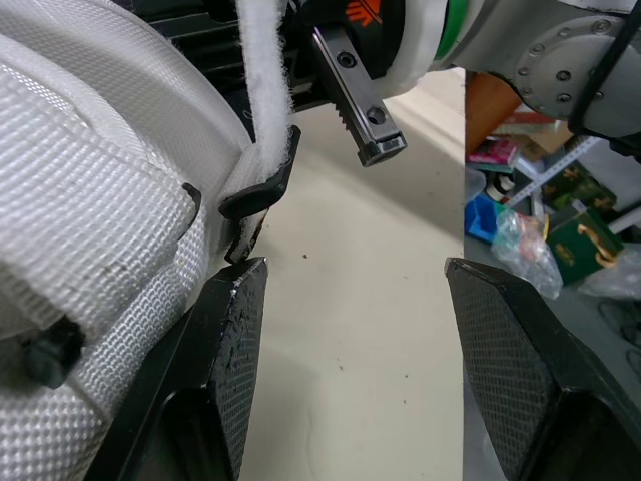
<question>Please compare the spot at 433,241 and the spot at 155,115 and say which is nearer to the camera.
[A] the spot at 155,115 [B] the spot at 433,241</question>
<answer>A</answer>
<question>camera to the spot at 398,339 distance pls
[A] 0.156m [B] 0.240m</question>
<answer>A</answer>
<question>How far off is the spot at 315,16 from whoever took this picture?
[A] 0.217m [B] 0.112m</question>
<answer>B</answer>
<question>Find the distance between the spot at 25,23 and the camera.
[A] 0.127m [B] 0.081m</question>
<answer>B</answer>
<question>The spot at 118,284 is how far from the camera?
[A] 0.328m [B] 0.183m [C] 0.102m [D] 0.057m</question>
<answer>D</answer>
<question>From where this photo was taken, how far away is the spot at 91,97?
[A] 0.043m [B] 0.068m [C] 0.028m [D] 0.018m</question>
<answer>B</answer>
<question>So how far is the spot at 118,284 from the spot at 25,23?
[A] 0.029m [B] 0.066m [C] 0.044m</question>
<answer>B</answer>
<question>Report the point-to-point distance between the spot at 433,241 and the spot at 155,115.
[A] 0.265m [B] 0.087m [C] 0.152m</question>
<answer>C</answer>
